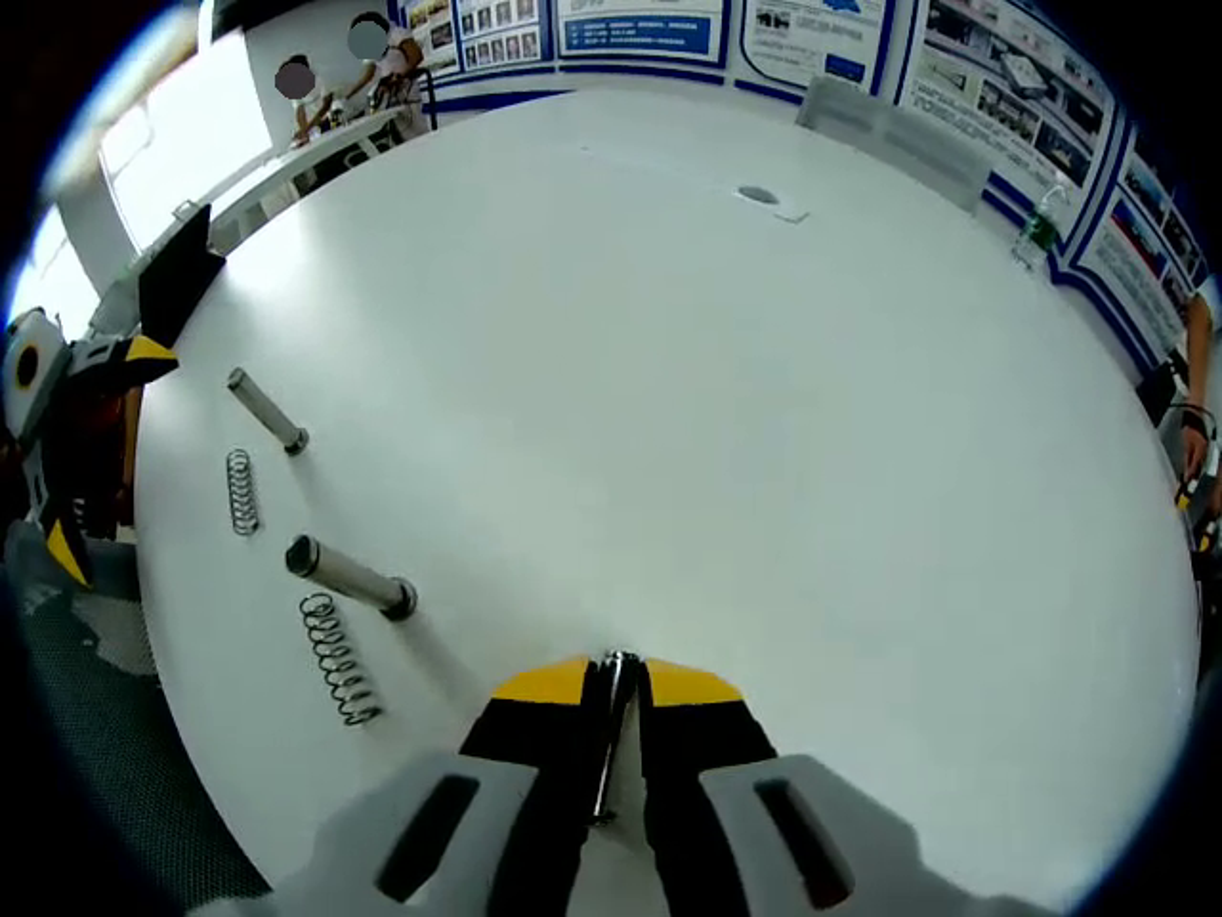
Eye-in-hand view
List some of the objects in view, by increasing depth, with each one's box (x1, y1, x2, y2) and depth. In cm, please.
metal cylindrical rod: [284, 535, 416, 621]; 7.8 cm
metal spring: [300, 592, 384, 726]; 10.9 cm
metal cylindrical rod: [592, 651, 642, 825]; 11.3 cm

